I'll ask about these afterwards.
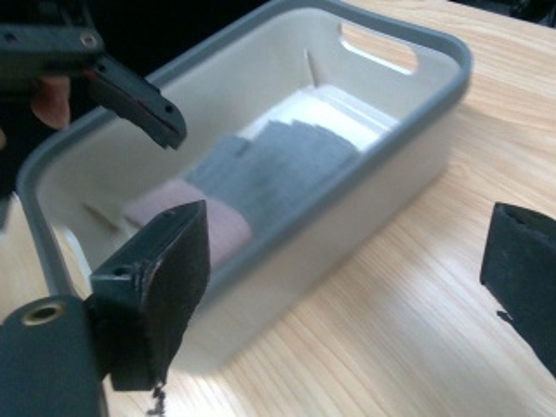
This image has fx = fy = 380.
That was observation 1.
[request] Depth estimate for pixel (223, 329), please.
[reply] 8.2 inches from the camera.
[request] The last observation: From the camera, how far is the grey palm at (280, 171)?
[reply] 11.2 inches, roughly.
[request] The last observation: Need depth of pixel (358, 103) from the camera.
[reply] It's about 13.3 inches away.
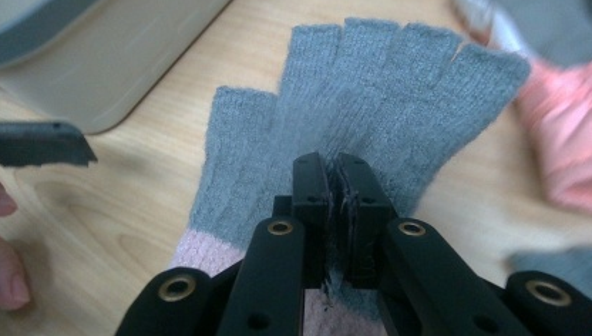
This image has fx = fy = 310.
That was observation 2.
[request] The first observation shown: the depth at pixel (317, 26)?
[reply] It's about 12.7 inches away.
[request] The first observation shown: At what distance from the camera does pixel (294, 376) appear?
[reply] Estimated at 8.7 inches.
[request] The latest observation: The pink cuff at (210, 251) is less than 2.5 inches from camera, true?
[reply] No
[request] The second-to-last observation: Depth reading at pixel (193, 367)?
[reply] Roughly 8.9 inches from the viewpoint.
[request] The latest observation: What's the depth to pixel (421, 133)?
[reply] It's roughly 4.3 inches from the lens.
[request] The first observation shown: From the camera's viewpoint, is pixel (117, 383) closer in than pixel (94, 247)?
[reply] Yes
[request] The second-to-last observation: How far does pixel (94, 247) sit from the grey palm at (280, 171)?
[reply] My estimate is 6.0 inches.
